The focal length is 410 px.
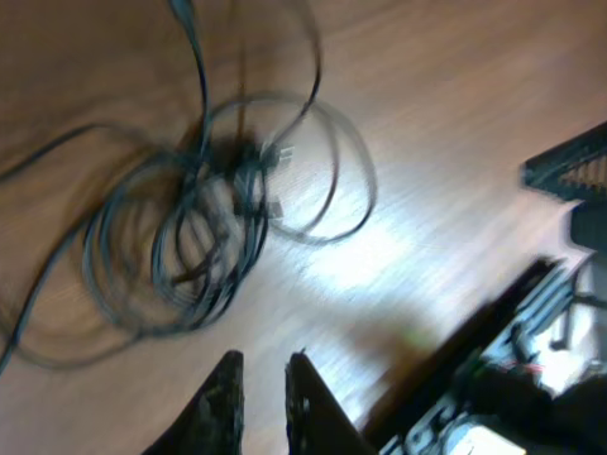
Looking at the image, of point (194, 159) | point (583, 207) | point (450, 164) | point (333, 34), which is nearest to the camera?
point (583, 207)

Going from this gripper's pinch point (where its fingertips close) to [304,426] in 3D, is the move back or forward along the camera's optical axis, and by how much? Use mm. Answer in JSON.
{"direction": "back", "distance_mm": 27}

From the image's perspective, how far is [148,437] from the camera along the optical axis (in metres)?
0.26

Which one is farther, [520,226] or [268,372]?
[520,226]

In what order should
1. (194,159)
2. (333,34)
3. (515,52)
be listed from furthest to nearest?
(515,52), (333,34), (194,159)

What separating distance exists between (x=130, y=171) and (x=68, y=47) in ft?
0.23

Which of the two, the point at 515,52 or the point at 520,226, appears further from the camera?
the point at 520,226

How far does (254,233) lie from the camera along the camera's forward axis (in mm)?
283

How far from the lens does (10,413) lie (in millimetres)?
210

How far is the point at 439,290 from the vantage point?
411mm

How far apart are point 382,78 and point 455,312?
247 mm

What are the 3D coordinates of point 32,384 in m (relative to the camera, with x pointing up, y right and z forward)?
(-0.087, -0.150, 0.215)

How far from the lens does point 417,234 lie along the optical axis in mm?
381

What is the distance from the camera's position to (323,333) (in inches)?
13.05

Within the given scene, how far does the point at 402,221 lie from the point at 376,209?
0.04 metres

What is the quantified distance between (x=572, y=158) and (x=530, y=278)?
0.33 m

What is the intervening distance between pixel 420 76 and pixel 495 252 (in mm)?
214

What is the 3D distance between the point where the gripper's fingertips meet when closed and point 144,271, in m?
0.17

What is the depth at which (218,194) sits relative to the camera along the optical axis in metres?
0.26

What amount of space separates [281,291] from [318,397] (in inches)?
9.18

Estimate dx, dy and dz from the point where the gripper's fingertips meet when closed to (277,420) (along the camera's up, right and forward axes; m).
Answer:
(-0.116, -0.013, 0.222)

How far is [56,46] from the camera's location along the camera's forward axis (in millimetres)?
201

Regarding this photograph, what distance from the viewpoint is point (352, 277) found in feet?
1.12

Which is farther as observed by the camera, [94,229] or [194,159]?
[194,159]

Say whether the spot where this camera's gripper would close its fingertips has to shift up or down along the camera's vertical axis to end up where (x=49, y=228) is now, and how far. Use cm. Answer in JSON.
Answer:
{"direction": "up", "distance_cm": 3.4}

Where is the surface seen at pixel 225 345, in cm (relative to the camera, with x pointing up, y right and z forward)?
(-8.2, -5.4, 28.2)

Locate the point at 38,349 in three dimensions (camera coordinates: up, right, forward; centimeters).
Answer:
(-6.7, -14.6, 21.4)
